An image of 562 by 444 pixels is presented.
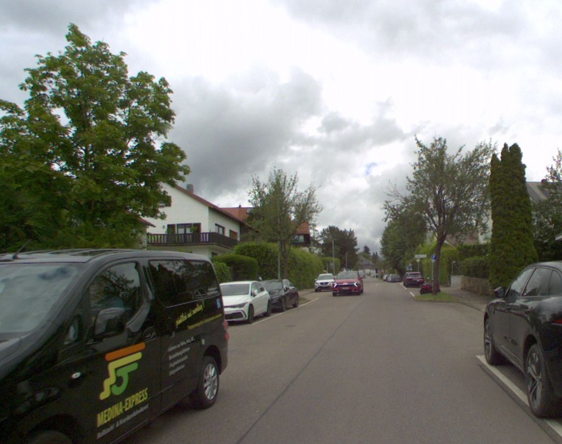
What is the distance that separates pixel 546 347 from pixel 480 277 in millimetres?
25603

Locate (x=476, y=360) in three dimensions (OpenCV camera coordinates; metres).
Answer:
(3.34, 2.32, 7.46)

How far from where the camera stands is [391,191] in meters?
27.5

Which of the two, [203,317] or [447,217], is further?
[447,217]

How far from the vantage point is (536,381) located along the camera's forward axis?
456 centimetres

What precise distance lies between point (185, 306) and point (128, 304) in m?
0.59

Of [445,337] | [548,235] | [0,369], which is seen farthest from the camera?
[548,235]

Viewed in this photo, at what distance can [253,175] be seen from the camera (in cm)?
2719

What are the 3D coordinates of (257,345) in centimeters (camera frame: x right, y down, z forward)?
(-45, 272, 1068)

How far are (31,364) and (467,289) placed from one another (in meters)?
31.4

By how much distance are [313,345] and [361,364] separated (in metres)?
2.55

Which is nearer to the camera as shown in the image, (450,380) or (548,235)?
(450,380)

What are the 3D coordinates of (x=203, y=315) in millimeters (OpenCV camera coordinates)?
(-833, 1076, 5664)

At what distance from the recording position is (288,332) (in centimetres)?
1271

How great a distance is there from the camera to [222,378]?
6069 mm

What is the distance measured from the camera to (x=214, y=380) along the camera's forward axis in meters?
6.17

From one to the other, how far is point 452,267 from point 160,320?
38725 mm

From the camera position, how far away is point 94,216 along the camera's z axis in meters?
18.7

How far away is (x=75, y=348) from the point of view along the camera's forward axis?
3.68 meters

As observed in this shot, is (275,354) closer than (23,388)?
No

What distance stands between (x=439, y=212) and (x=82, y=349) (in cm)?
2337

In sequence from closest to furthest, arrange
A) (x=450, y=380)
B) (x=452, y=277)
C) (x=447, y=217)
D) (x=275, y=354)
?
(x=450, y=380), (x=275, y=354), (x=447, y=217), (x=452, y=277)

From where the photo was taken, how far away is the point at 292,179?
2833 cm
